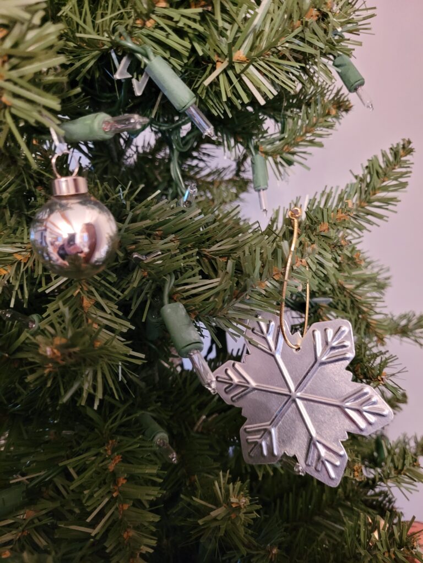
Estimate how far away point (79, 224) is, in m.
0.168
